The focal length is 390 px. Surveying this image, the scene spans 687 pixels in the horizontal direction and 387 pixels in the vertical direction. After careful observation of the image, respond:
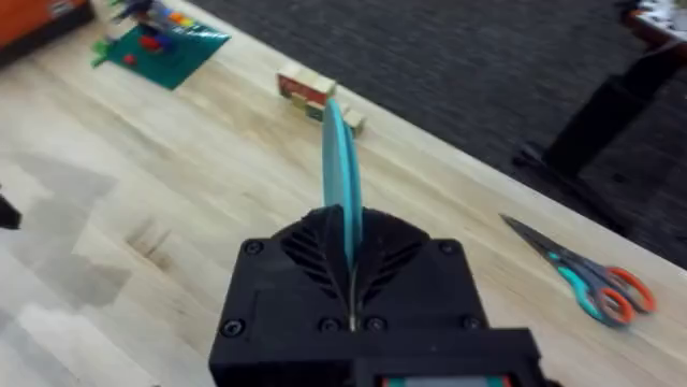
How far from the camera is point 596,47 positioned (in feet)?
7.407

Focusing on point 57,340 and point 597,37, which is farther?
point 597,37

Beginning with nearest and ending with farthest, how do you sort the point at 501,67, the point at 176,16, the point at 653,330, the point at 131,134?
the point at 653,330, the point at 131,134, the point at 176,16, the point at 501,67

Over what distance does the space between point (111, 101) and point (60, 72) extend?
117 mm

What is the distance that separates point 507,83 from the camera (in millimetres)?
2050

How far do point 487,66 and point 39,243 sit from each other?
2.101m

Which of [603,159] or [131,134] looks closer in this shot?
[131,134]

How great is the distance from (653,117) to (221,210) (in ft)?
7.411

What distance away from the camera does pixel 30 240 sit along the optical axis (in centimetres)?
51.1

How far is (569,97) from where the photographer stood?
2030 mm

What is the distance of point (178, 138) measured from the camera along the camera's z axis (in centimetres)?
61.1

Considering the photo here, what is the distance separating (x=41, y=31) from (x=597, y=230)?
965 mm

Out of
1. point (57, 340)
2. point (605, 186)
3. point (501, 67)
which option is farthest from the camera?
point (501, 67)

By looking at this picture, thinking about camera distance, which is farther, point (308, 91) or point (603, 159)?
point (603, 159)

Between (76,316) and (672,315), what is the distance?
0.757 meters

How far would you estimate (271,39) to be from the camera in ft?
6.951

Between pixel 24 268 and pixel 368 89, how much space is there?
1665 mm

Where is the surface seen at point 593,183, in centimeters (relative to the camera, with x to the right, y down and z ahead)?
(108.3, -1.9, 173.6)

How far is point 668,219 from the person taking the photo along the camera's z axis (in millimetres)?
1663

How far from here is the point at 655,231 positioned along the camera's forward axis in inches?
64.00

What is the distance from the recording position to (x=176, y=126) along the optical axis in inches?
24.55

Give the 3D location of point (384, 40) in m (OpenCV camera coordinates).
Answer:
(0.201, -0.813, 2.166)

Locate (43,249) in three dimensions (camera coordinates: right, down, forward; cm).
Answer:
(-39.3, 8.0, 50.6)
